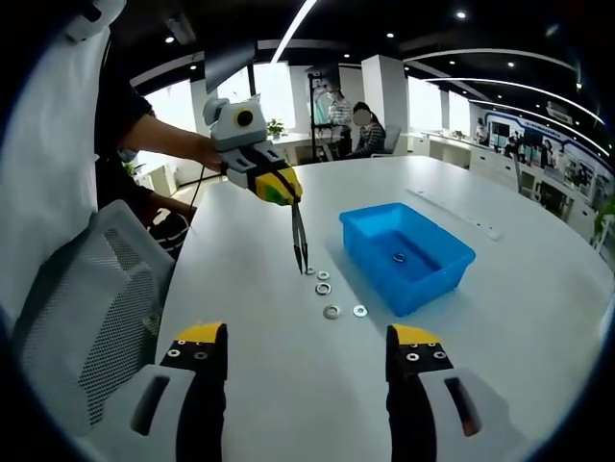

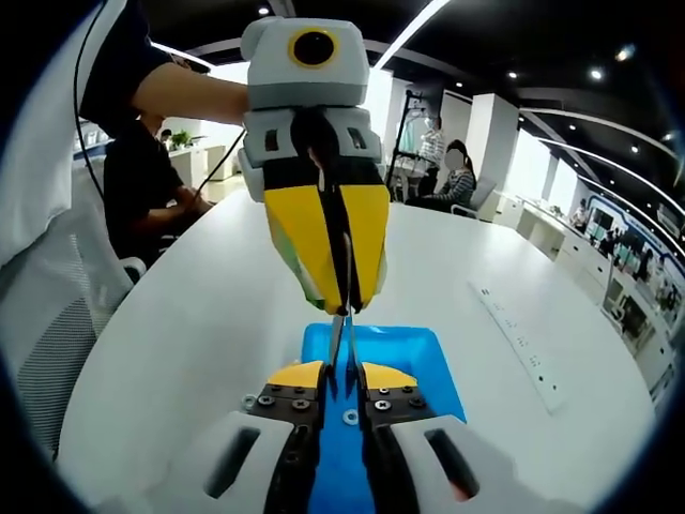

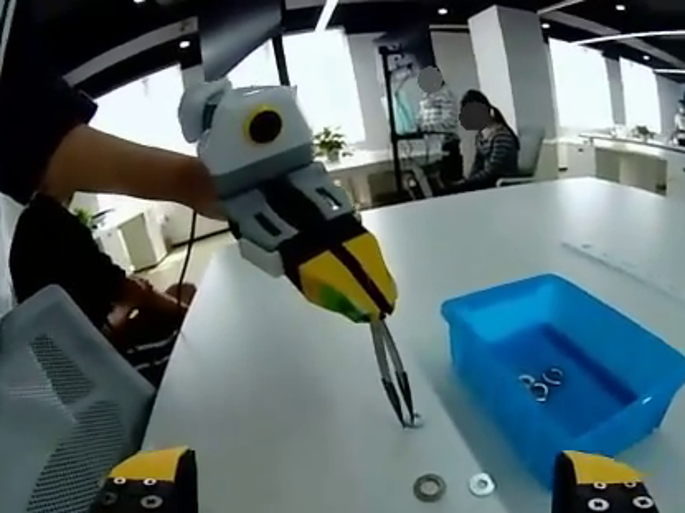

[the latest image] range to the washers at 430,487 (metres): 0.16
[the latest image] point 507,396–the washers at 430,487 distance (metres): 0.07
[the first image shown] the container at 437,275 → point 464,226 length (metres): 0.26
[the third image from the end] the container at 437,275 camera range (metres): 0.17
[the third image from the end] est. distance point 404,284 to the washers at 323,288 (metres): 0.10
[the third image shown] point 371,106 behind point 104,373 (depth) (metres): 3.95
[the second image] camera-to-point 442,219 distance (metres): 0.71
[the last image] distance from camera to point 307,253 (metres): 0.19
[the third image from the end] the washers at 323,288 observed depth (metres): 0.24
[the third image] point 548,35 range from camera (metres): 3.73
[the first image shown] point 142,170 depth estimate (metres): 2.87
